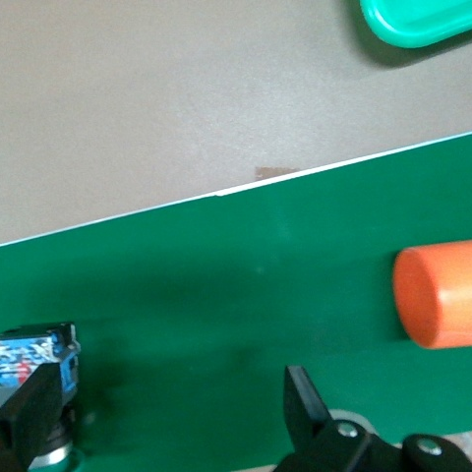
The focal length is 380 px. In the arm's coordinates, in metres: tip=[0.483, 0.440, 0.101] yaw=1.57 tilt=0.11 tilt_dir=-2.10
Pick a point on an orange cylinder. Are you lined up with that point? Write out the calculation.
Orange cylinder: at (452, 287)
Where the gripper would land: (186, 347)
Offset right in the picture: about 0.118 m
Offset up in the picture: about 0.037 m
Picture right, in the arm's axes = (cos(yaw), sin(yaw)) = (cos(1.57), sin(1.57)) = (0.001, 1.000)
Picture up, in the arm's axes = (-sin(yaw), cos(yaw)) = (-1.000, 0.001)
Move = offset right * picture right + offset up * picture up = 0.118 * (0.001, 1.000) + 0.037 * (-1.000, 0.001) = (-0.037, 0.118) m
Target = tip + move = (0.483, 0.440) + (-0.037, 0.118) = (0.446, 0.558) m
Length of the move = sqrt((-0.037)^2 + 0.118^2) = 0.124 m
Lined up (within 0.02 m)? 0.124 >= 0.02, so no
